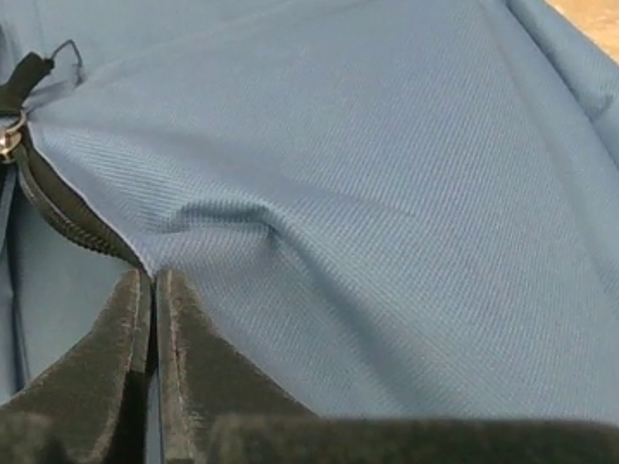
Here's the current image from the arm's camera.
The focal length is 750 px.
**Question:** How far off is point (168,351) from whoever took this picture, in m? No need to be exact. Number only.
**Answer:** 0.10

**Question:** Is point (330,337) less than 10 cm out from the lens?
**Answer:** No

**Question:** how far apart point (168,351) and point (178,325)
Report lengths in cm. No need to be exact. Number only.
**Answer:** 1

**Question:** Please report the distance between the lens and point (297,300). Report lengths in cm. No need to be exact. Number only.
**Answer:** 20

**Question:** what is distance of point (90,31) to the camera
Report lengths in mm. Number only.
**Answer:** 270

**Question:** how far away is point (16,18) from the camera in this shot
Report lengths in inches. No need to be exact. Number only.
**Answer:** 11

